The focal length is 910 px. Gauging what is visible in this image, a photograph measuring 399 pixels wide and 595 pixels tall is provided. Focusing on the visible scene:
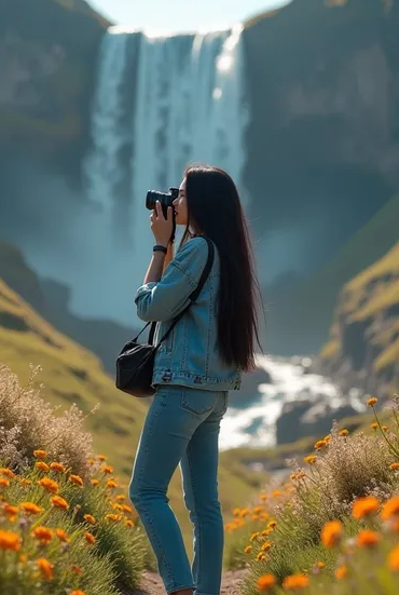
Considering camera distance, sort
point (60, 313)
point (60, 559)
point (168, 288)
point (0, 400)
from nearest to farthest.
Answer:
1. point (60, 559)
2. point (168, 288)
3. point (0, 400)
4. point (60, 313)

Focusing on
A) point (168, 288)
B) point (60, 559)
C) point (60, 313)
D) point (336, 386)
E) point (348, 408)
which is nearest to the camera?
point (60, 559)

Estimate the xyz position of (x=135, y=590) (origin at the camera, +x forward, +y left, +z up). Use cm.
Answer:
(745, 52, -239)

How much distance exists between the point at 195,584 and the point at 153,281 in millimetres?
1992

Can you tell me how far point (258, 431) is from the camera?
50.1 metres

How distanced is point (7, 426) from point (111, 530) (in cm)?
122

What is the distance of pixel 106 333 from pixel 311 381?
14890 mm

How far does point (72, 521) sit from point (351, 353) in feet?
179

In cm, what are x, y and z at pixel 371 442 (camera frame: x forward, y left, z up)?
(709, -134, -112)

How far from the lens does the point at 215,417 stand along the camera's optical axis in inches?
233

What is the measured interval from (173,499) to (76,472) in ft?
51.4

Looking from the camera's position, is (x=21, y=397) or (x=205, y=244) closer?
(x=205, y=244)

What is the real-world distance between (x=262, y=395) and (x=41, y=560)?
54084mm

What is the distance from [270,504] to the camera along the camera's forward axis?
10088 mm

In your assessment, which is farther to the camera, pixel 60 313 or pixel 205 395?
pixel 60 313

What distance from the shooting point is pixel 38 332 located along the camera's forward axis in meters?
39.3

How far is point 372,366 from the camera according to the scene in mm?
54826

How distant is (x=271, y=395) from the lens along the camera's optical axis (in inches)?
2248

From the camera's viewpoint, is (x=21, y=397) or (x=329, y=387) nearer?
(x=21, y=397)

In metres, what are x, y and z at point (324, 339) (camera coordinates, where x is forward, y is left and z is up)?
(72.37, -9.90, -3.34)

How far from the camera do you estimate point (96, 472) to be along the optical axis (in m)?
8.45

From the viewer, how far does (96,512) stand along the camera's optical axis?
7011mm

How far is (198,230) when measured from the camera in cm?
576
